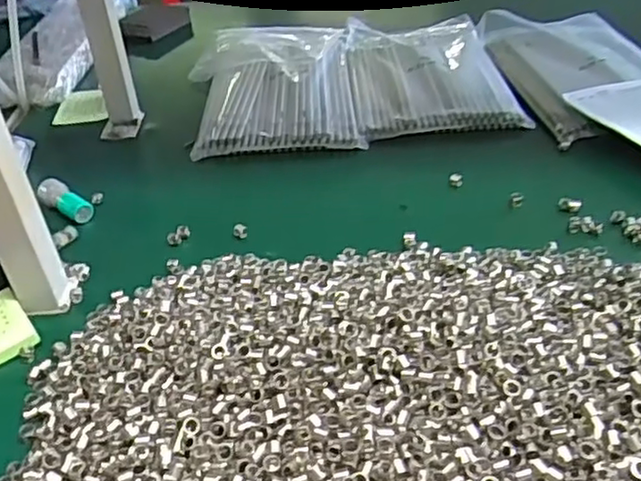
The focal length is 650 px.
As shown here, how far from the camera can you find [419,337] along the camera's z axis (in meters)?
0.420

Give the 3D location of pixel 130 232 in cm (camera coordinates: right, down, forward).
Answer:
(-17.5, -0.8, 60.7)

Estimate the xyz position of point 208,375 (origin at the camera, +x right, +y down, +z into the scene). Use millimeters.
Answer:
(-73, 88, 426)

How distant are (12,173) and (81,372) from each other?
0.146 m

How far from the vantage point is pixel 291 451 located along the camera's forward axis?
375 millimetres

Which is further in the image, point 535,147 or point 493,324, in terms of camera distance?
point 535,147

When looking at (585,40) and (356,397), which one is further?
(585,40)

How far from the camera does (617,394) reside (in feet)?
1.273

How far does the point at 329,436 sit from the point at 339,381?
0.039 m

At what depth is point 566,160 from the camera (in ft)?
2.173

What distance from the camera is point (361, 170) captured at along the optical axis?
0.674 m

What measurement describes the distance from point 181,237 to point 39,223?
0.125 meters

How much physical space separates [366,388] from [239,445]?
82 millimetres

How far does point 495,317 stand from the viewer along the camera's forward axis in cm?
43.2

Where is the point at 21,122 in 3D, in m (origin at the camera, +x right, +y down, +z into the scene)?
(-0.379, -0.149, 0.832)

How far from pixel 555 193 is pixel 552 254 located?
11.4 cm

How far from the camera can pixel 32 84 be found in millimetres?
847

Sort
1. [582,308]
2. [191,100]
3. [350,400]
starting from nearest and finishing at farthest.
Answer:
[350,400], [582,308], [191,100]

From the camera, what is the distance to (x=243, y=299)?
0.483 meters

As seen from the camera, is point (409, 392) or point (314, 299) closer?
point (409, 392)

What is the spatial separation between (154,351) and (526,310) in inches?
10.22

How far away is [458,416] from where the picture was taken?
38.3 cm

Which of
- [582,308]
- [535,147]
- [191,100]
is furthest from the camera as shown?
[191,100]
